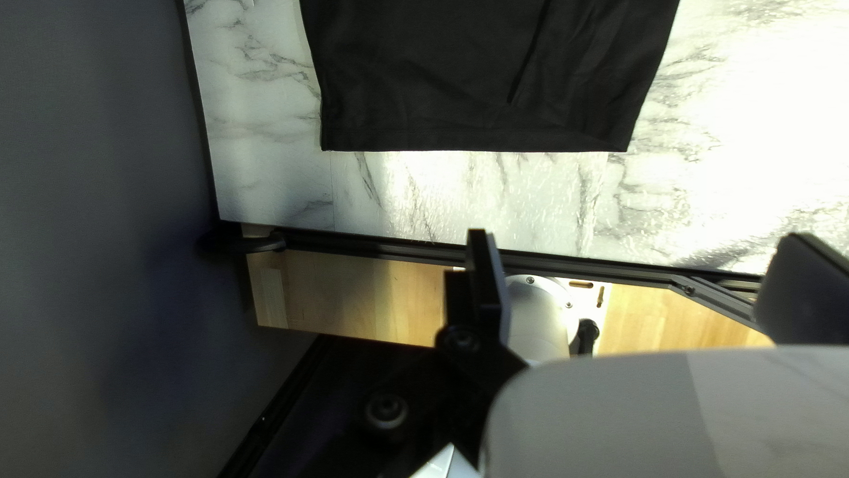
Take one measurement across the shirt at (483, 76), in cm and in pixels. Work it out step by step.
Physical span ≈ 34.2 cm
Endpoints: (317, 76), (654, 76)
Span in pixels = 654 − 317 = 337 px
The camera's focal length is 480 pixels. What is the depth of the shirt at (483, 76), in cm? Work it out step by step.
Distance from the camera = focal length × physical span / span in pixels = 480 × 34.2 / 337 = 48.7 cm
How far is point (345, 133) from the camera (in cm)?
54.2
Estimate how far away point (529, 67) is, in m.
0.476
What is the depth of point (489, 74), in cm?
48.8
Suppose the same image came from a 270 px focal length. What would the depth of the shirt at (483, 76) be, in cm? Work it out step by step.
Distance from the camera = focal length × physical span / span in pixels = 270 × 34.2 / 337 = 27.4 cm
